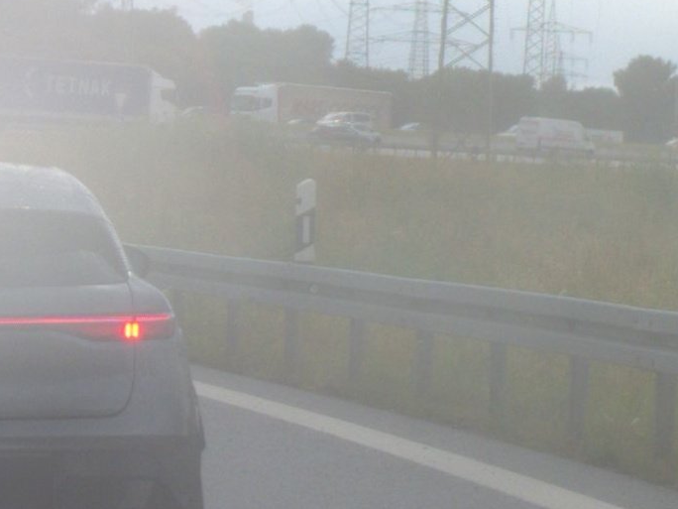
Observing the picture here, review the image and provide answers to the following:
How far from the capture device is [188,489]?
9.62 meters

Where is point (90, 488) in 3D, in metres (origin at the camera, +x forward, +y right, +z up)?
(9.61, -0.70, -0.66)

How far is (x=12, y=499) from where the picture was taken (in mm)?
9488

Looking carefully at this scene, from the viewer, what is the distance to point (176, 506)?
9.62 m

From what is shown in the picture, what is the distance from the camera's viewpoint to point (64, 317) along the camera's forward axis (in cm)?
956

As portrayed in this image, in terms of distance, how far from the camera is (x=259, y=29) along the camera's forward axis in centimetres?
2330

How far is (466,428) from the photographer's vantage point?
19.2 metres

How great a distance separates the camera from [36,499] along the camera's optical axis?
9.50 metres

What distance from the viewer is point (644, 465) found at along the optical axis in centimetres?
1693

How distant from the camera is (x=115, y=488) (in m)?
9.62
